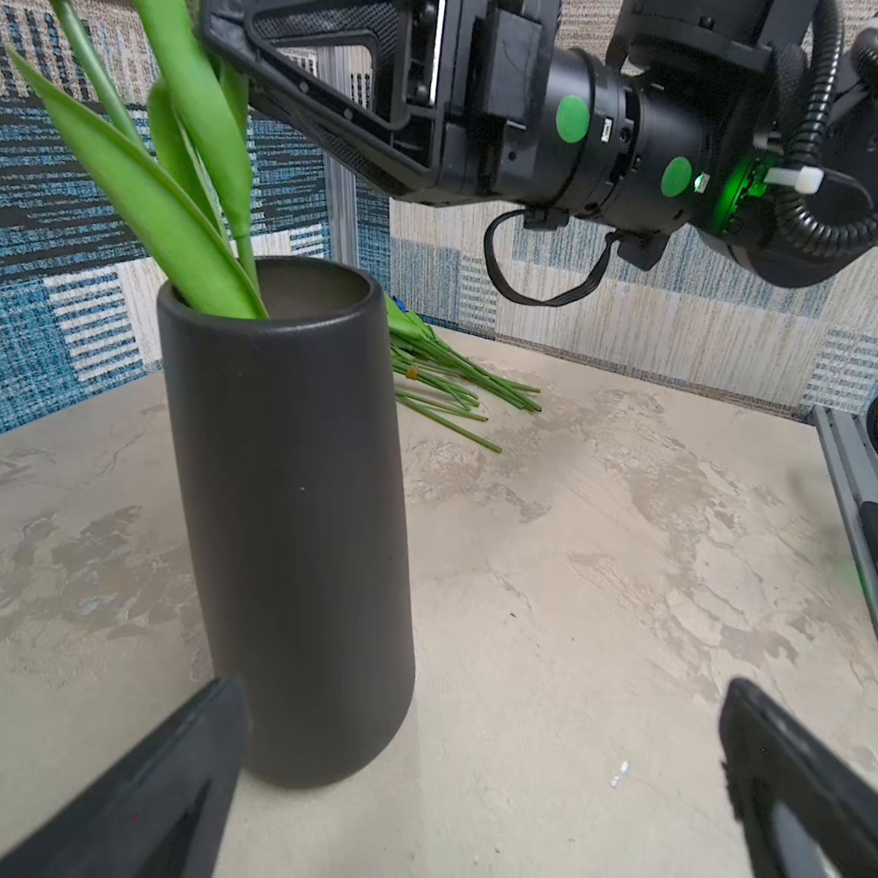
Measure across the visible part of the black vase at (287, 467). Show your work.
True span ≈ 21.4 cm
Endpoints: (265, 259), (322, 783)
Apparent span = √((322 − 265)² + (783 − 259)²) = 527 px
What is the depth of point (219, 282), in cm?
14.7
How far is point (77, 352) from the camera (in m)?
0.524
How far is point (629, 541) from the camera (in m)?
0.395
